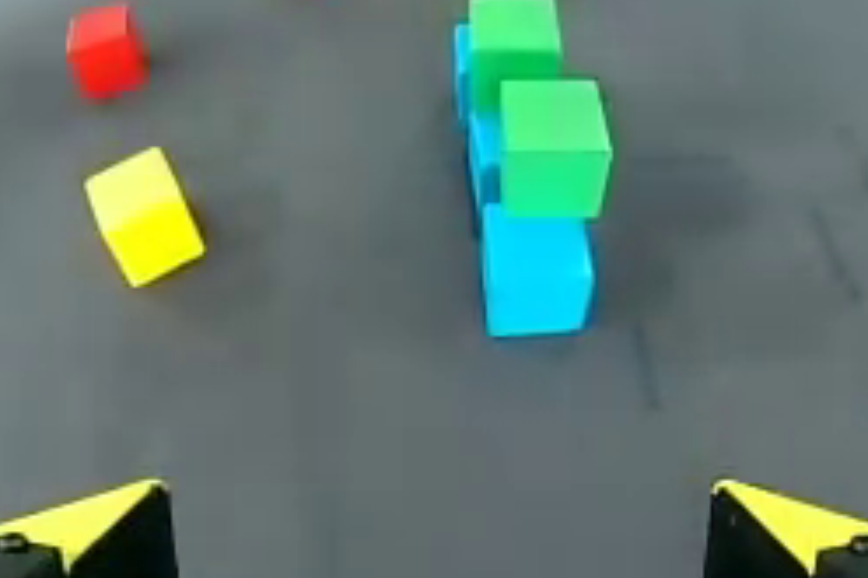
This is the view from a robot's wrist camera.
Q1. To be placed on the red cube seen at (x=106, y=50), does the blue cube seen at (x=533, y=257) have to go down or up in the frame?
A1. Up

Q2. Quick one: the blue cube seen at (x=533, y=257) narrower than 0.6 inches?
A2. No

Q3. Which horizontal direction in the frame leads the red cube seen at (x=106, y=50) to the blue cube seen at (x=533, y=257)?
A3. Right

